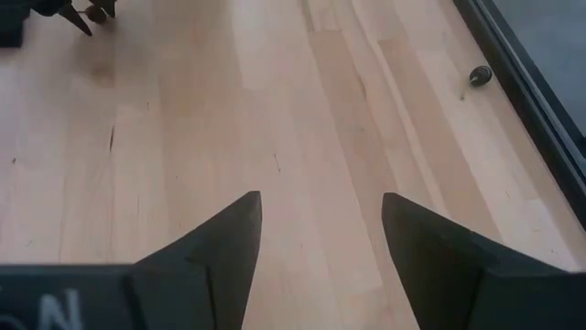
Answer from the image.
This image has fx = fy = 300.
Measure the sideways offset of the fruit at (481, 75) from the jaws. 22.7 cm to the right.
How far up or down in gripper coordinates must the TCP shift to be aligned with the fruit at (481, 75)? 3.0 cm up.
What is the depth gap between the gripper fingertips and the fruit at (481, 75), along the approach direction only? 29.2 cm.
